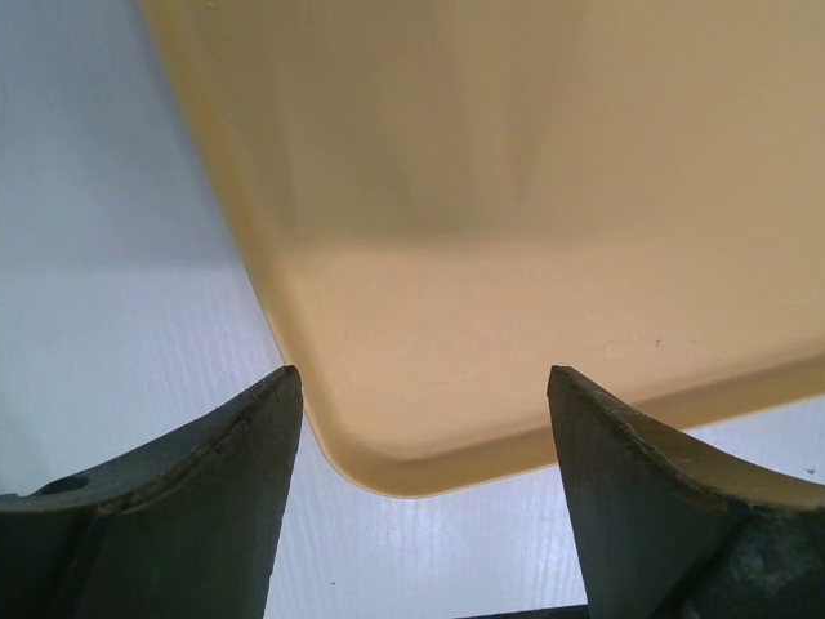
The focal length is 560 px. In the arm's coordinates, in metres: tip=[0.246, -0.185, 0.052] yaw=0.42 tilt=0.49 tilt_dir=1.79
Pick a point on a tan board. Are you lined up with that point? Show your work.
Tan board: pixel (619, 187)
Where the gripper would land: (412, 313)
Offset right in the image ≈ 0.067 m
Offset up in the image ≈ 0.041 m
Image right, in the arm's axes = (cos(yaw), sin(yaw)) = (cos(0.42), sin(0.42)) = (0.913, 0.408)
Image up, in the arm's axes = (-sin(yaw), cos(yaw)) = (-0.408, 0.913)
Move = offset right × image right + offset up × image up = 0.067 × (0.913, 0.408) + 0.041 × (-0.408, 0.913) = (0.044, 0.065) m
New position = tip + move = (0.246, -0.185) + (0.044, 0.065) = (0.290, -0.120) m
Length of the move = √(0.044² + 0.065²) = 0.078 m
Lined up (within 0.02 m)? 0.078 ≥ 0.02, so no
